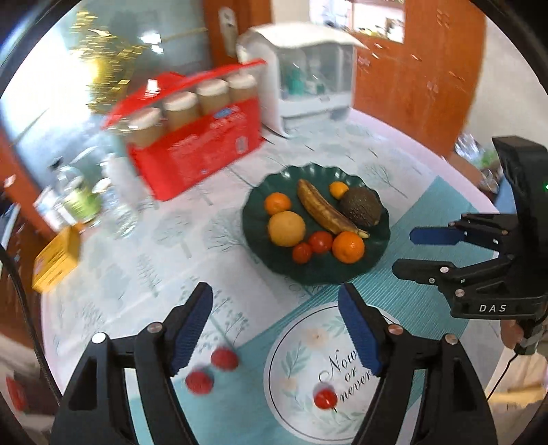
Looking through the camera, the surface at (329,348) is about 9.2 inches away.
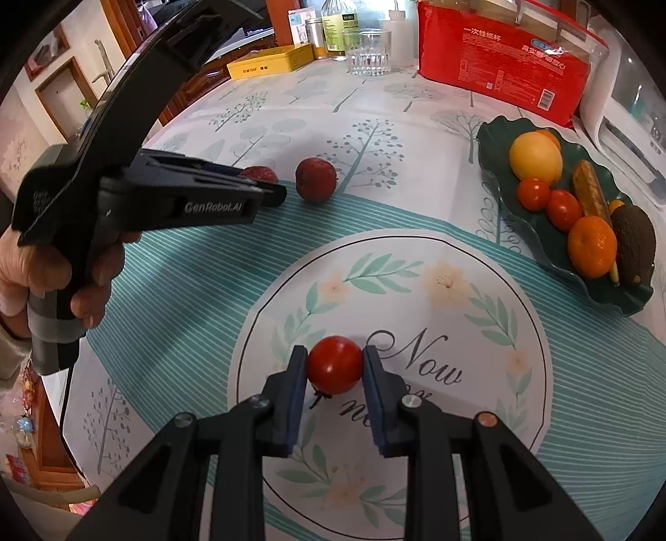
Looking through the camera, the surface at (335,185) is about 6.9 inches away.
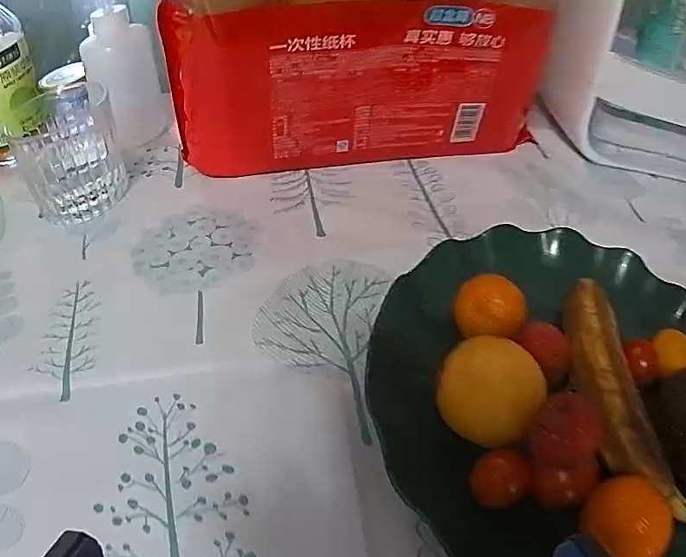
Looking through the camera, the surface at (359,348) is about 11.7 inches away.
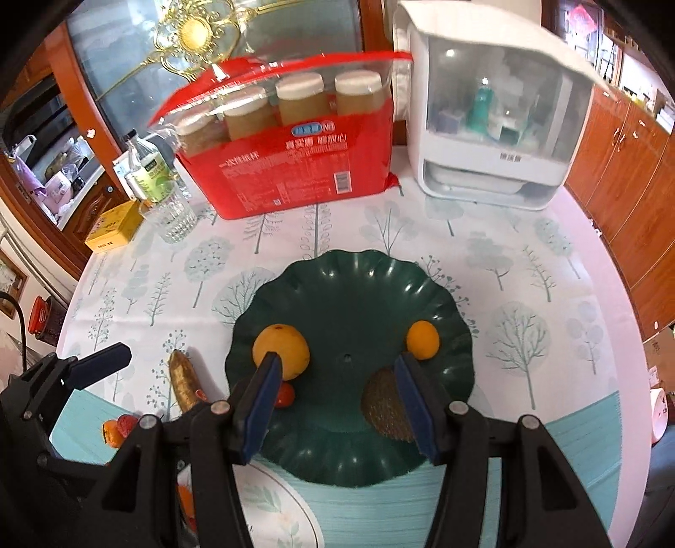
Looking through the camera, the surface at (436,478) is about 7.1 inches away.
